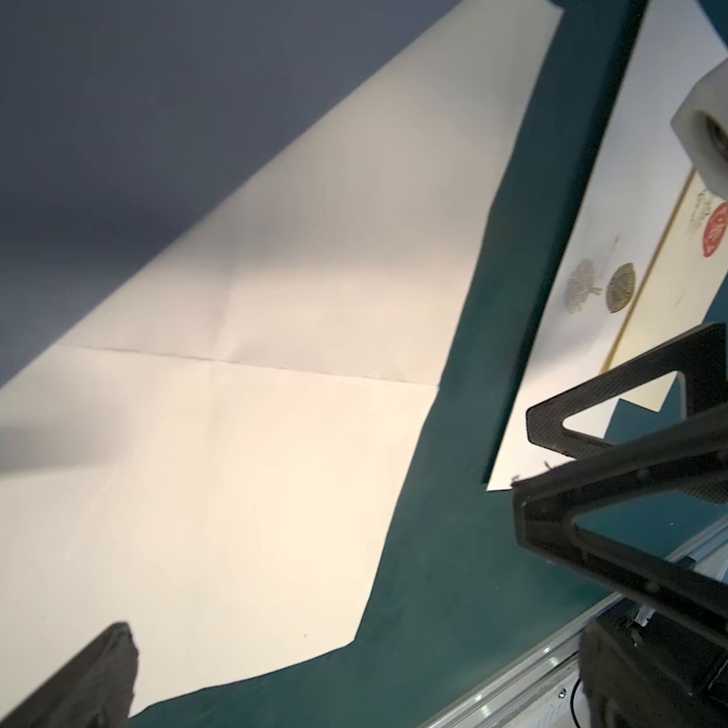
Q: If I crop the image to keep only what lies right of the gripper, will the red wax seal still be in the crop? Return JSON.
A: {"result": "yes"}
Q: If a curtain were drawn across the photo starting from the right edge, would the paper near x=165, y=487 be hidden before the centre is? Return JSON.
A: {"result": "no"}
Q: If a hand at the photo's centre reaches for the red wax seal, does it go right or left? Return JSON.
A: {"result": "right"}
